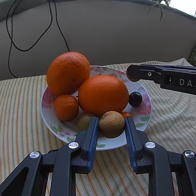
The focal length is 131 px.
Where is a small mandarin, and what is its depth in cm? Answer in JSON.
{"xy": [66, 107], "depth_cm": 16.1}
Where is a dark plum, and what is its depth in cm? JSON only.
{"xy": [135, 99], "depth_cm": 20.2}
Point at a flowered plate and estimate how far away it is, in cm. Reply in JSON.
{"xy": [144, 115], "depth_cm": 19.1}
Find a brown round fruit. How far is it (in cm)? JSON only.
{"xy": [112, 124], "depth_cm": 10.7}
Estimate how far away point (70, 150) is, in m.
0.072
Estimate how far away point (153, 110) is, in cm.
23.7
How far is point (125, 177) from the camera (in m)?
0.138
